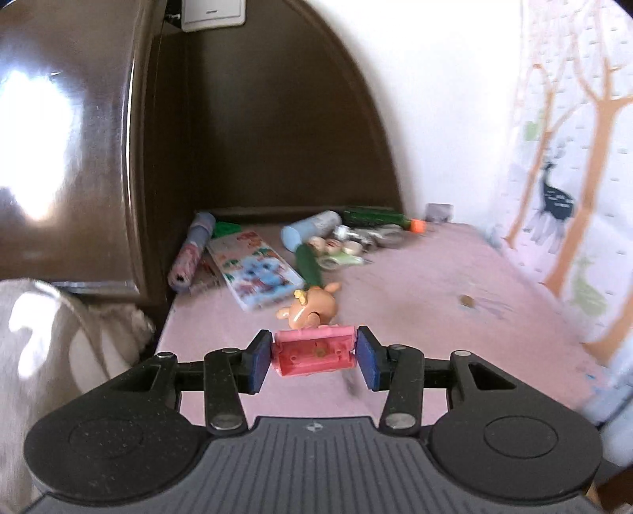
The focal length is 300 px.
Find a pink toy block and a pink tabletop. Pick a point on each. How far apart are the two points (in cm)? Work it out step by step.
Pink toy block: at (314, 350), depth ≈ 13.2 cm
Pink tabletop: at (415, 285), depth ≈ 33.9 cm
Difference across the image ≈ 12.2 cm
Depth difference = 33.9 - 13.2 = 20.7 cm
Straight-line distance = sqrt(difference across the image^2 + depth difference^2) = sqrt(12.2^2 + 20.7^2) = 24.0 cm
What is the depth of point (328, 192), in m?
0.432
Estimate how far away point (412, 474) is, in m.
0.043
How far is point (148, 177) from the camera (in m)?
0.250
